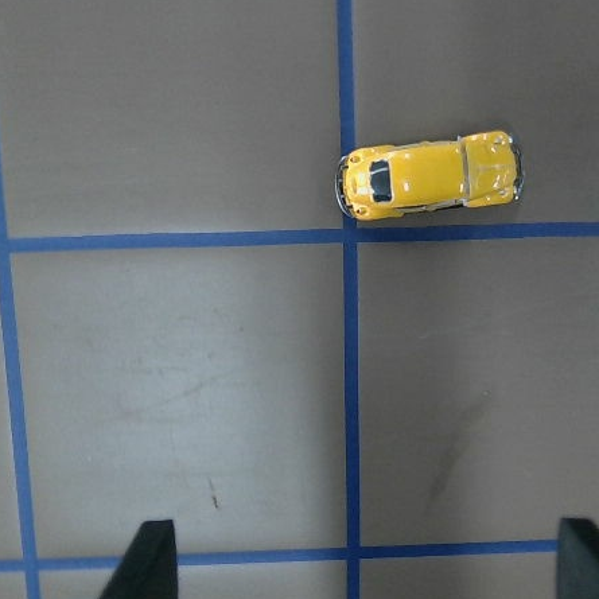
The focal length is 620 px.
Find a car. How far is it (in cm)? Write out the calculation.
Position in the image: (473, 170)
Opposite edges: (335, 187), (521, 164)
Span in pixels = sqrt((521 - 335)**2 + (187 - 164)**2) = 187 px
True span ~ 12.5 cm
Distance = focal length * true span / span in pixels = 620 * 12.5 / 187 = 41.4 cm
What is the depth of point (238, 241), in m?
0.436
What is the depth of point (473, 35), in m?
0.422
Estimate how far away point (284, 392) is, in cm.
45.5
